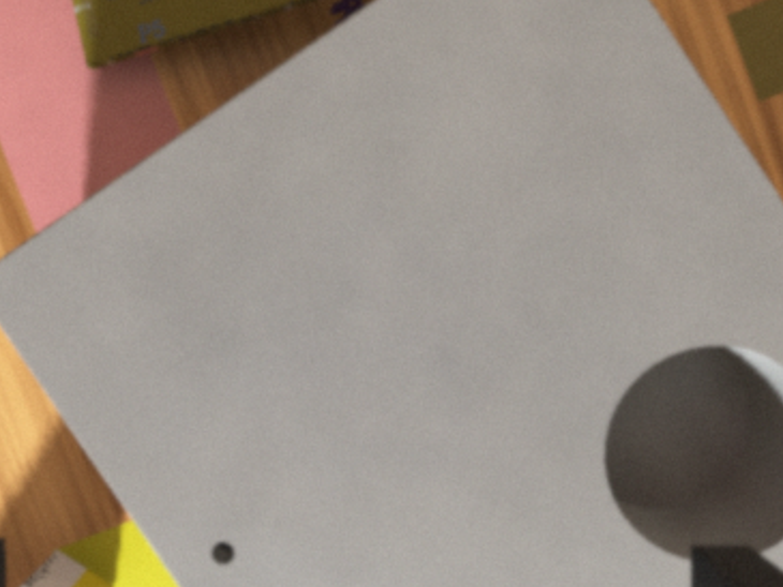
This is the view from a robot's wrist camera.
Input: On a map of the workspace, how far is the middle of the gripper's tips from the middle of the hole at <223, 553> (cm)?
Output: 3
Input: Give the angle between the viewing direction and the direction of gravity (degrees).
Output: 5
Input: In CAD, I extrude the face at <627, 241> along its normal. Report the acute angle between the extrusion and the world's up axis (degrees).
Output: 0
